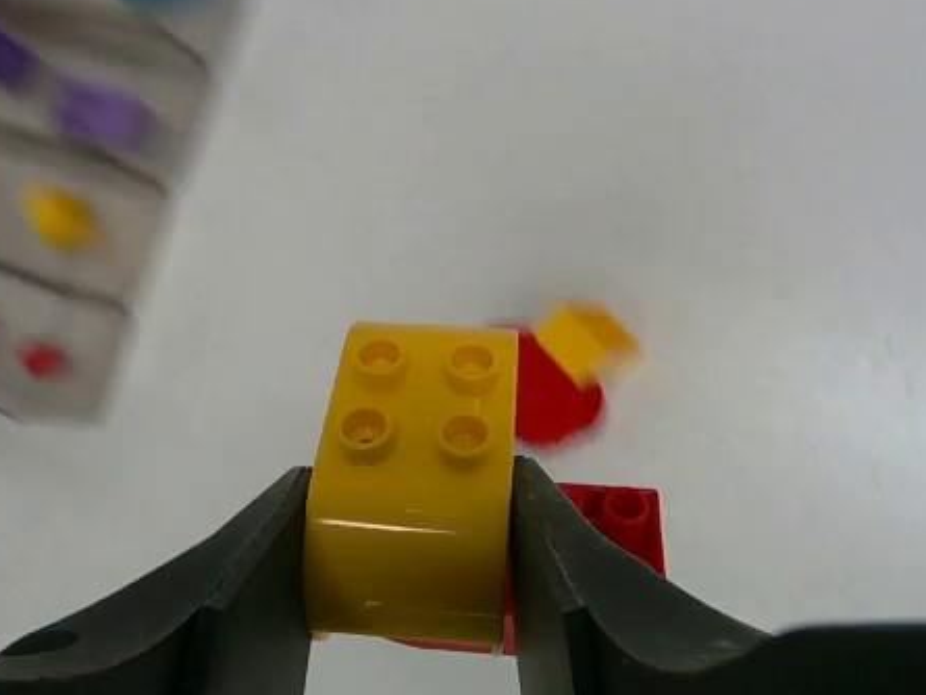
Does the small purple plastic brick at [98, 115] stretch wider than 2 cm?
Yes.
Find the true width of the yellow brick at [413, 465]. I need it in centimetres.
3.1 cm.
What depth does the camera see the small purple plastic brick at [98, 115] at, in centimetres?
48.6 cm.
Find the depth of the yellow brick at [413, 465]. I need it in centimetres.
13.0 cm.
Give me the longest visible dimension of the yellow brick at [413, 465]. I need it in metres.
0.055 m.
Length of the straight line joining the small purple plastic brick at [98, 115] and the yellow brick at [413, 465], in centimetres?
44.1 cm.
